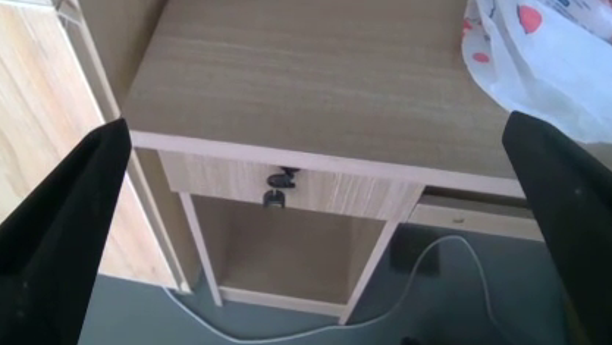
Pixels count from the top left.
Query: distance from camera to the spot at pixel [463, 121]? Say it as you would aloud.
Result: Twenty inches.
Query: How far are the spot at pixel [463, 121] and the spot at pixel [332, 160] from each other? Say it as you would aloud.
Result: Six inches.
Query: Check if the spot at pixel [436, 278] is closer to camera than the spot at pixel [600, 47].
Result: No.
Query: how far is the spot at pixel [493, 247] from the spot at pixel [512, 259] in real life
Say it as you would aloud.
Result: Two inches.
